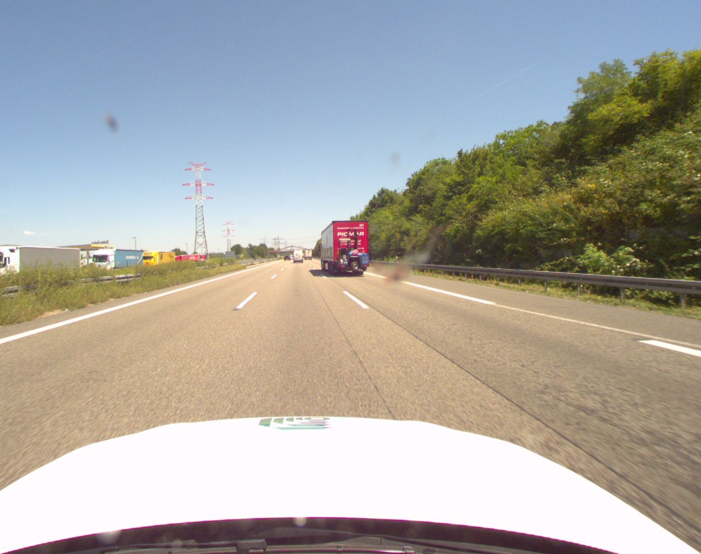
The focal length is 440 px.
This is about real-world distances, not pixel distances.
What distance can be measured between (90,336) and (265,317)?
4047mm

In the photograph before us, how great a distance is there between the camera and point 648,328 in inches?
367

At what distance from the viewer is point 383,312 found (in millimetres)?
11754

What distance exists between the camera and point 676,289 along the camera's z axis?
1206cm

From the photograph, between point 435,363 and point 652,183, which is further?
point 652,183

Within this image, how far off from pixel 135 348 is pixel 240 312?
4.57 m

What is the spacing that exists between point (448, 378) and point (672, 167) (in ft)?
51.3

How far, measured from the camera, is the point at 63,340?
7.62m

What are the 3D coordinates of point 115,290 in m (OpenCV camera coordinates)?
(-9.13, 0.54, 15.84)

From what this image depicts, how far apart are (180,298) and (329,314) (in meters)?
7.55

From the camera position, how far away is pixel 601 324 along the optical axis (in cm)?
986

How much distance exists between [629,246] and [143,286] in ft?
64.2

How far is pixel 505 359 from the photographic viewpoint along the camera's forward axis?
6.63 m

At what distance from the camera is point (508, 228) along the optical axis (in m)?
25.7

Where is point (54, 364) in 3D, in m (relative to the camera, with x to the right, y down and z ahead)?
(-4.34, 1.27, 5.92)

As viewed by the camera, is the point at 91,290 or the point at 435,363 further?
the point at 91,290

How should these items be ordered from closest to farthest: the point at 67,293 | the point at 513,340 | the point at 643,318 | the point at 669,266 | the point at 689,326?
the point at 513,340
the point at 689,326
the point at 643,318
the point at 67,293
the point at 669,266

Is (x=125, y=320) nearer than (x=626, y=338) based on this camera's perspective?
No

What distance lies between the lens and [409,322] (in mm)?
10079

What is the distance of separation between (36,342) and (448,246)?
3107cm

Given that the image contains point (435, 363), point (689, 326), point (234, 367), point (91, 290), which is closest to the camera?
point (234, 367)

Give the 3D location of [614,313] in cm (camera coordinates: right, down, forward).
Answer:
(623, 83, 1171)

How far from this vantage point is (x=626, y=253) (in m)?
16.2
